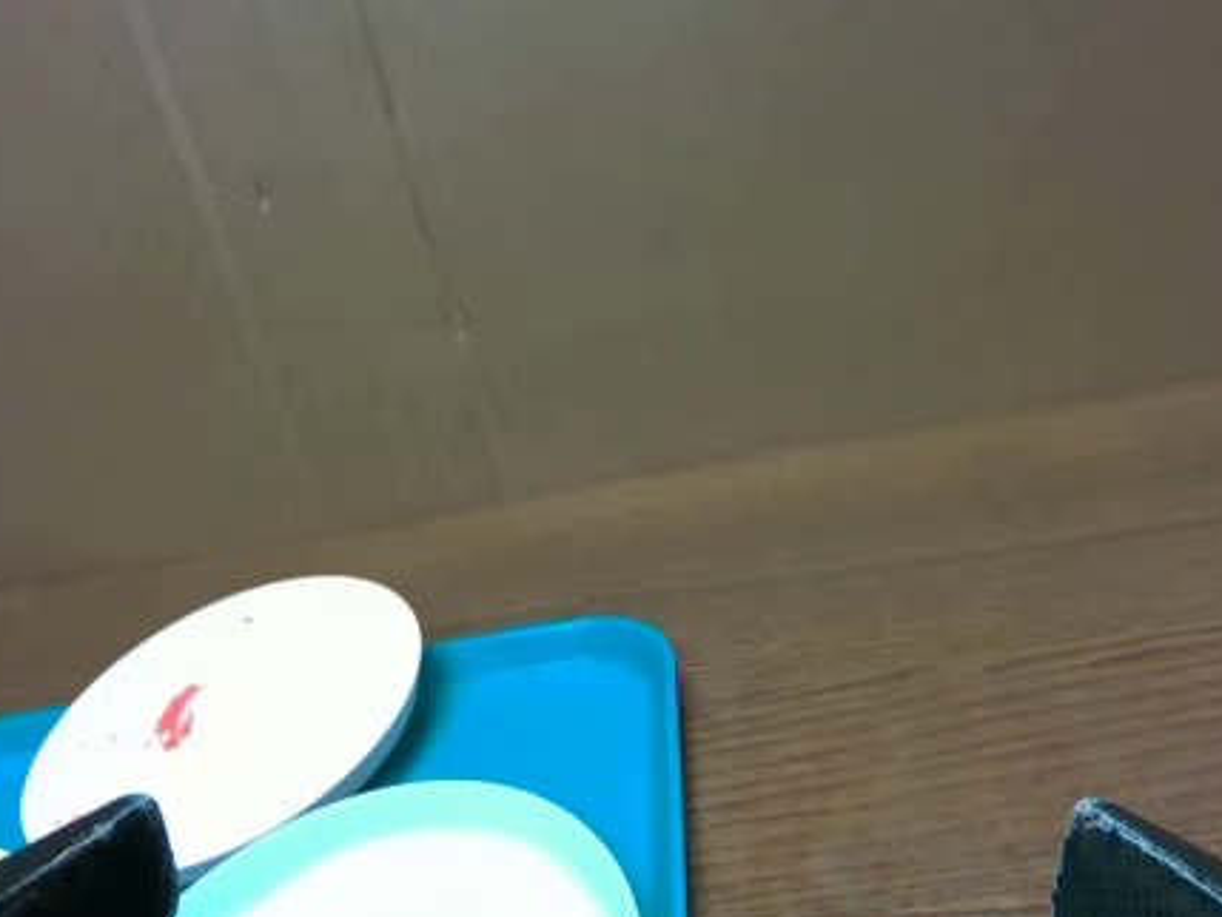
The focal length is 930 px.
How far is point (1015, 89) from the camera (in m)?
0.508
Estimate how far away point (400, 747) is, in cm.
41.5
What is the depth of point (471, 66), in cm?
52.8
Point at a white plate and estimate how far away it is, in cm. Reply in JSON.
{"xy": [240, 721], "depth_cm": 45.0}
